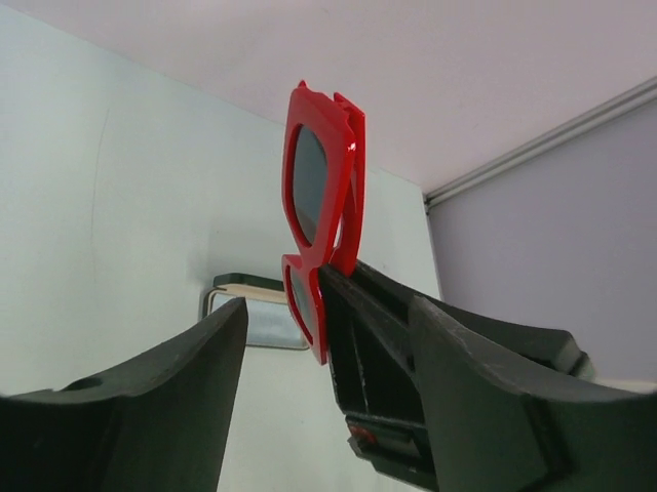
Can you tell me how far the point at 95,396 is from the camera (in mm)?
59

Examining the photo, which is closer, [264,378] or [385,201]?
[264,378]

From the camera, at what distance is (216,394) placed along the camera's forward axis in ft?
0.35

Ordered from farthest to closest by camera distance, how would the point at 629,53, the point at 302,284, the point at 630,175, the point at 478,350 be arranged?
the point at 630,175
the point at 629,53
the point at 302,284
the point at 478,350

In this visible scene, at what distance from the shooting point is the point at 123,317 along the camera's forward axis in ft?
1.43

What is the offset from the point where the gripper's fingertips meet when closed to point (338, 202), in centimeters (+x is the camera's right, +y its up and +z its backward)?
(0.4, 3.6, -1.1)

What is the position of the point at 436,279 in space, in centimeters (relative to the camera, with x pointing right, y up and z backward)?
(22.9, -6.6, -87.6)

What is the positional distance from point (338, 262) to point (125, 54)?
48.0 centimetres

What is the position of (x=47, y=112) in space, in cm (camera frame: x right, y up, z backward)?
(-31.5, 15.2, -44.0)

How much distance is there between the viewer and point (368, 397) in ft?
0.62

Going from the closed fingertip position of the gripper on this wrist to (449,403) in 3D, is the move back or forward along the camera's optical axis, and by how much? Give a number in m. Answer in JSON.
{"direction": "back", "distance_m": 0.050}

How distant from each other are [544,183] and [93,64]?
2.513 ft

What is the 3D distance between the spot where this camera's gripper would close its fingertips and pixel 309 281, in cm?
5.0

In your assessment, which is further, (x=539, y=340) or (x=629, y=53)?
(x=629, y=53)

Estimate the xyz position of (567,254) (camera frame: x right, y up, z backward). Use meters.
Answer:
(0.427, -0.010, -0.722)

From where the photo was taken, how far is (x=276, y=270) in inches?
23.30

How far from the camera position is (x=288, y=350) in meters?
0.57

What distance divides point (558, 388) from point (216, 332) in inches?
3.19

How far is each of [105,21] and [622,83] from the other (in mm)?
746

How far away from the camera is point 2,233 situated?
0.38m

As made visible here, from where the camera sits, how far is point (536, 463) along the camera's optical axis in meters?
0.06

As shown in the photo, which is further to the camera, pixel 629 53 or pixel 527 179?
pixel 527 179

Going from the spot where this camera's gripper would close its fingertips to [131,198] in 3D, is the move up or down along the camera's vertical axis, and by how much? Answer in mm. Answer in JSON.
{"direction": "up", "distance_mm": 79}

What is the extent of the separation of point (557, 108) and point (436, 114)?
0.689 feet

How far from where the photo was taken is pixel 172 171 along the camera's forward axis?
0.52 meters

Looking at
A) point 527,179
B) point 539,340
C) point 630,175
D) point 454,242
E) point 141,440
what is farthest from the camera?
point 454,242

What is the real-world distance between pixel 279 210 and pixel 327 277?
0.45 m
